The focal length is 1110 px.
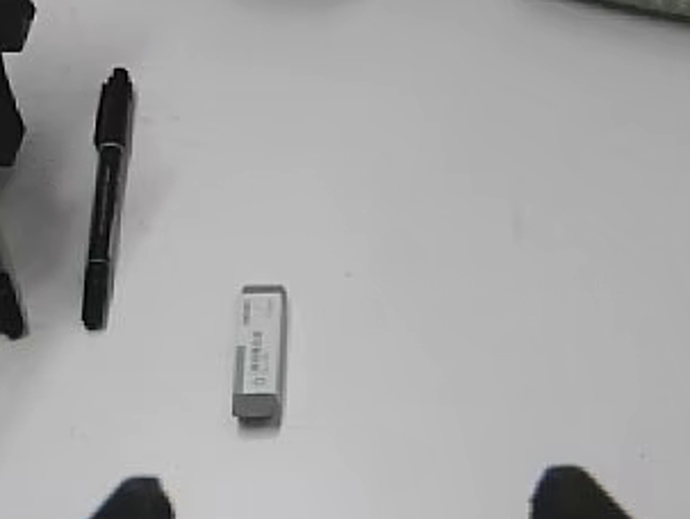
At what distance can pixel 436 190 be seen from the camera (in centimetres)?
44.0

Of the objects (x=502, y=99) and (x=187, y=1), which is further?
(x=187, y=1)

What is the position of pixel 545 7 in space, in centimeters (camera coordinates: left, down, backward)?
(-9.0, -11.2, -50.7)

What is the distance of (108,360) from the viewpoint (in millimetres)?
396

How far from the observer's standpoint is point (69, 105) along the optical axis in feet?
1.580

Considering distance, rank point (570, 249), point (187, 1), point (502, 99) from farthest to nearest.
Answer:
point (187, 1)
point (502, 99)
point (570, 249)

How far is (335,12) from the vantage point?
512mm

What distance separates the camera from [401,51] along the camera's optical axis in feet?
1.622

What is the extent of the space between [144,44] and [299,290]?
158 millimetres

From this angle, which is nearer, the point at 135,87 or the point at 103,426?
the point at 103,426

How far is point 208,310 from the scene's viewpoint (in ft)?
1.341

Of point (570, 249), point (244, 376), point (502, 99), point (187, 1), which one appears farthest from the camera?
point (187, 1)

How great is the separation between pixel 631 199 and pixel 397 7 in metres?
0.149

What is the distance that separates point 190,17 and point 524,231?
0.193 m

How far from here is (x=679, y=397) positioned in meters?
0.373

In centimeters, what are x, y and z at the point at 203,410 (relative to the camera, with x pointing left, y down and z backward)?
(4.8, 5.2, -38.1)

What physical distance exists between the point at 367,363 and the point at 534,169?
0.113 meters

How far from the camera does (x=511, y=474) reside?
35.8 centimetres

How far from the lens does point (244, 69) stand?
492mm

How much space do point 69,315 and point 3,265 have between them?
37 mm

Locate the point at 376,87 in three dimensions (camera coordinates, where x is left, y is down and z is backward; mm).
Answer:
(-14, -73, -480)

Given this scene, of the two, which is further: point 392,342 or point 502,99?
point 502,99

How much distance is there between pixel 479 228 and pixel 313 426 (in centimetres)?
10.6
